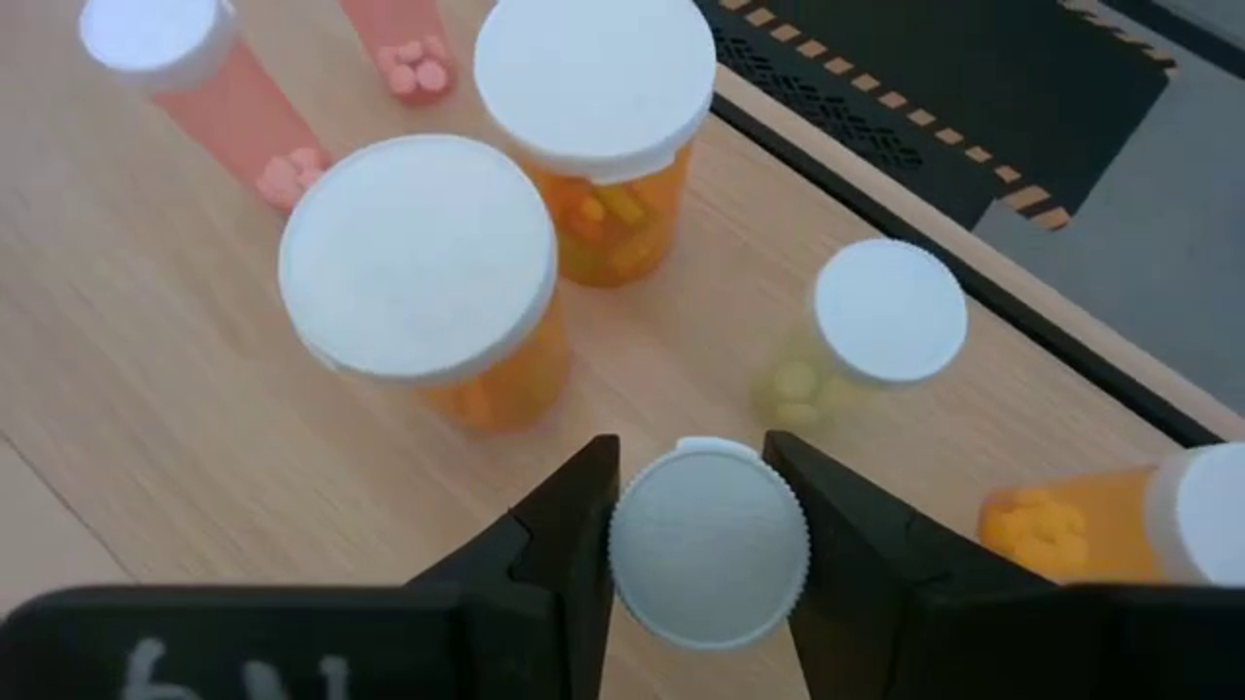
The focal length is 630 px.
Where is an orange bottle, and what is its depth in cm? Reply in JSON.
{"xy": [1135, 525], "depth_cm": 10.9}
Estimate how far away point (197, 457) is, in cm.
16.0
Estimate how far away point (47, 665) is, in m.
0.04
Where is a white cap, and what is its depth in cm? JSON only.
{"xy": [417, 275], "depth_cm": 10.1}
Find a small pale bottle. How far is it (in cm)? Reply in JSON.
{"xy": [170, 47], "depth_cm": 12.1}
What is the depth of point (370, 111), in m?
0.19
